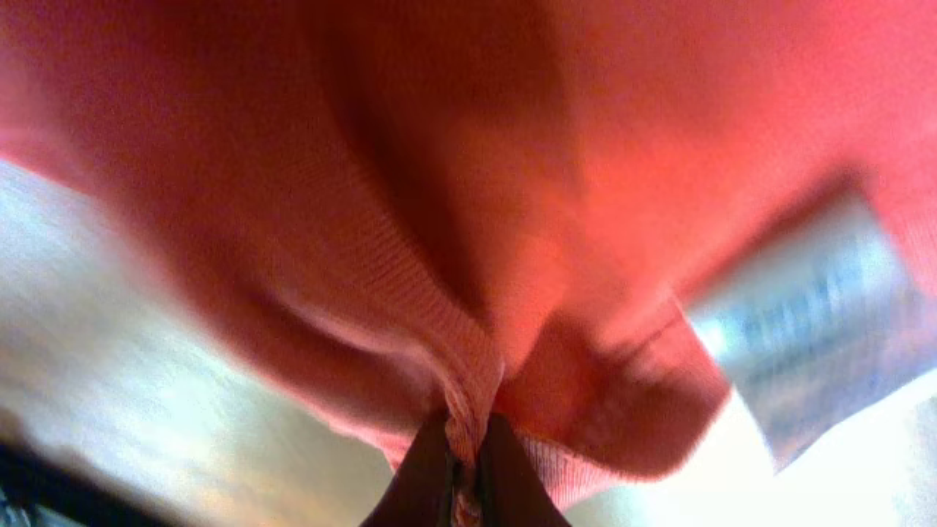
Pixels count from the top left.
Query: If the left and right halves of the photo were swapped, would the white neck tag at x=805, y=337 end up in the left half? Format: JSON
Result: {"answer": "yes"}
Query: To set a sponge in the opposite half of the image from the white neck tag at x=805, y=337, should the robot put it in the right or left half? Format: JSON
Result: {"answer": "left"}
